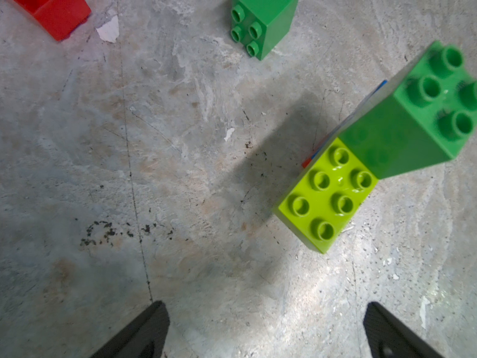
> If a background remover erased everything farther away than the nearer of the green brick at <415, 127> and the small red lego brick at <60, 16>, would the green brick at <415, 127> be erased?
no
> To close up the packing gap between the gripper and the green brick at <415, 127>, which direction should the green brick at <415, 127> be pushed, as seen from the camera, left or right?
left
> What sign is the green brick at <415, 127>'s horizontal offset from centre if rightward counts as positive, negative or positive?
positive
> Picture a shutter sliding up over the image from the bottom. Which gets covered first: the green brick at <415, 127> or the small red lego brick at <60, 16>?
the green brick
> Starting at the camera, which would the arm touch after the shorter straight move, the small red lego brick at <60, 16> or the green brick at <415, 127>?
the green brick
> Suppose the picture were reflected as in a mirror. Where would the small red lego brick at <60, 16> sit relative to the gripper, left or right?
right
